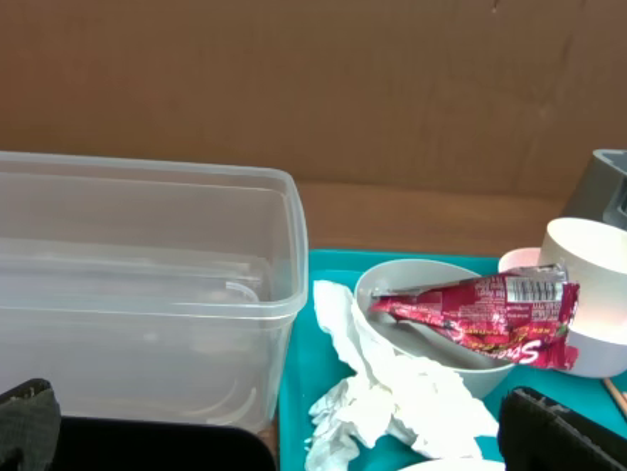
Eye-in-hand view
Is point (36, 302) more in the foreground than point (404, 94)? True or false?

true

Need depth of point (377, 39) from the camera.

roughly 54.3 cm

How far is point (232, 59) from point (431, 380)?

roughly 43.4 cm

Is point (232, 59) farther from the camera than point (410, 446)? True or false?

true

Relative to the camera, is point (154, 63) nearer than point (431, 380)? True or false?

false

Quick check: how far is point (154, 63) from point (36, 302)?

roughly 41.3 cm

